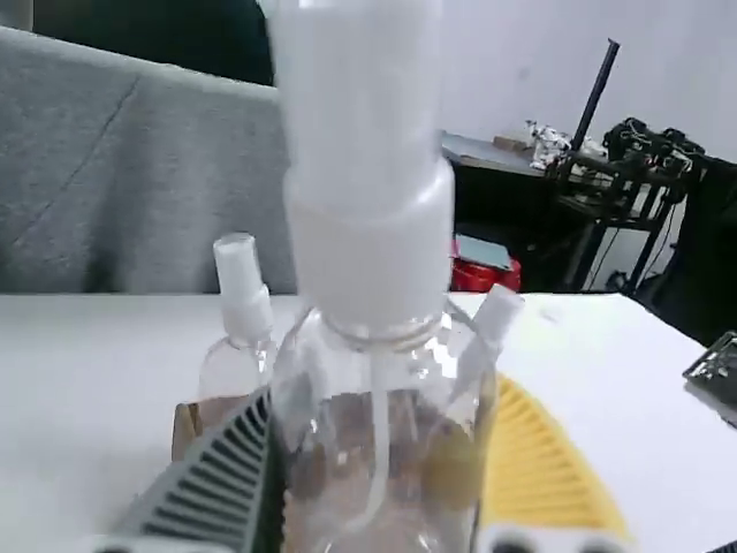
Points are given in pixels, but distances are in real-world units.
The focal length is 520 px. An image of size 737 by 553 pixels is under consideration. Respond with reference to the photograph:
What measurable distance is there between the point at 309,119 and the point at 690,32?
2730 mm

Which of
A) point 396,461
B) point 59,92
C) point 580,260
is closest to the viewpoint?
point 396,461

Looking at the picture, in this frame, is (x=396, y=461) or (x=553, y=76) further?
(x=553, y=76)

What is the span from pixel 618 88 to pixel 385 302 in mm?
2550

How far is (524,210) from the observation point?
6.374 feet

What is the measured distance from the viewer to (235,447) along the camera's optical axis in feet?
0.30

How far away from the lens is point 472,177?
1.84 metres

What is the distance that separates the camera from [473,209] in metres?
1.89

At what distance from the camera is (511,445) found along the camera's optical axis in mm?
90

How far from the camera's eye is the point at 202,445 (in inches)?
3.59

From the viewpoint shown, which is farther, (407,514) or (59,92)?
(59,92)

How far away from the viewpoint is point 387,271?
7.2cm

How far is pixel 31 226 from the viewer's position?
16.68 inches

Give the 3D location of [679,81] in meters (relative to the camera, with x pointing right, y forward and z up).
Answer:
(1.350, 2.274, 0.854)

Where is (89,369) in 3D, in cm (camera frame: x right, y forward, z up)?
(-19.2, 35.5, -6.3)

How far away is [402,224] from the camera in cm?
6.9

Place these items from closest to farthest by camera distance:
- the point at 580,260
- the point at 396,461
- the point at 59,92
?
the point at 396,461, the point at 59,92, the point at 580,260

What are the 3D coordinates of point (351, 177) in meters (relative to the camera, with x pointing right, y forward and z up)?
(-0.002, 0.065, 0.012)

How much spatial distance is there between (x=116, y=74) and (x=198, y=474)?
382 millimetres

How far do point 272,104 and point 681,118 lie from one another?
2447 mm

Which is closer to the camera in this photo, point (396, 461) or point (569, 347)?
point (396, 461)

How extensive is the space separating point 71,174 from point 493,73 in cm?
197.9

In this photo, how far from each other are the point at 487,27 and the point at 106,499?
2137 millimetres
